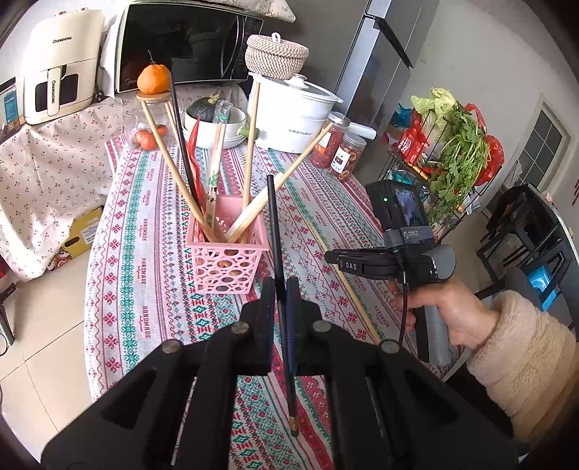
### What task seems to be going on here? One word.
Sorting

### How much farther into the scene does the point at (x=288, y=91) lie than the pink basket at (x=226, y=260), in meters? Digits only.
0.209

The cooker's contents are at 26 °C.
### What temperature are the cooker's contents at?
The cooker's contents are at 26 °C.

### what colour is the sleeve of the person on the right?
Light beige

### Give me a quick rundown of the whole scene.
A table with a patterned cloth holds a pink basket of long utensils, with jars, a white cooker and an orange pumpkin-like item behind it. A hand in a fuzzy beige sleeve holds a black handheld device on the right, and dark gripper fingers come in from the bottom. Vegetables and red bags sit on a rack in the background, next to a grey fridge-like appliance.

